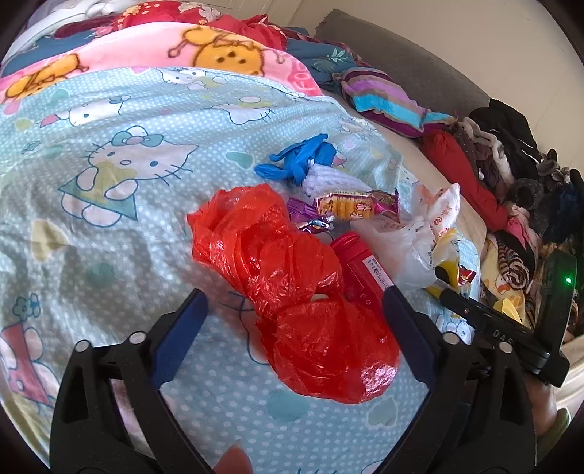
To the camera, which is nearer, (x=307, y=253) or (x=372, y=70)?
(x=307, y=253)

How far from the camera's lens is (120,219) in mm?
122

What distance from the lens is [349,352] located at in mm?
81

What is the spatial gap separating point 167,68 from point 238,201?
1.152 ft

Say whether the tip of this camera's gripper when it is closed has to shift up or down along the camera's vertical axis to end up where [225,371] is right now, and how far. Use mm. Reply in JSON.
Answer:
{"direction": "down", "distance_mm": 36}

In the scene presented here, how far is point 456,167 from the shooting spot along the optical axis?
25.91 inches

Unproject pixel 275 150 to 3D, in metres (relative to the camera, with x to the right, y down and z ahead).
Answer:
(-0.019, -0.093, 0.243)

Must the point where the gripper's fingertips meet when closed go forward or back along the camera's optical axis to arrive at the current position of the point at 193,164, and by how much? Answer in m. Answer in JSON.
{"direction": "forward", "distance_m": 0.045}

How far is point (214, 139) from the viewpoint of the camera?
208 millimetres

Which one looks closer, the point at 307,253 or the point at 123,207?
the point at 307,253

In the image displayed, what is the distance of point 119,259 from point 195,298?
0.065m

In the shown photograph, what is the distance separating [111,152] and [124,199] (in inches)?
2.34

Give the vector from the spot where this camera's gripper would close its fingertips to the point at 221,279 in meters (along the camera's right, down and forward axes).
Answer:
(-0.043, -0.006, 0.001)

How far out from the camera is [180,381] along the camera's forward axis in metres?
0.081

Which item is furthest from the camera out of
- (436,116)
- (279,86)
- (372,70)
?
(436,116)

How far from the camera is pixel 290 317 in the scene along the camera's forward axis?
87 mm

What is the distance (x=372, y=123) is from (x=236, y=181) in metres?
0.622

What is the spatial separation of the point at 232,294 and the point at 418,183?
1.357 ft

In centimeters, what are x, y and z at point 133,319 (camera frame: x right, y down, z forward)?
(-8.5, 4.7, 9.2)

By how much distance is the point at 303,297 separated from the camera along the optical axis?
0.095 m

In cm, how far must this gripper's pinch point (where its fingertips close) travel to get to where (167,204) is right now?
10.6

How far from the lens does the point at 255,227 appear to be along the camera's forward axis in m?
0.111

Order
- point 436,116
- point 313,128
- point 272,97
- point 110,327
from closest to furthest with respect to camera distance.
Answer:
point 110,327, point 313,128, point 272,97, point 436,116

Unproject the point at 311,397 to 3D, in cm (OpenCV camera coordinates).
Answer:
(1.1, 9.3, 10.1)

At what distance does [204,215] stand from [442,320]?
244mm

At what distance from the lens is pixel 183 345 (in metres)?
0.079

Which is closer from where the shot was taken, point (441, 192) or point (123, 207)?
point (123, 207)
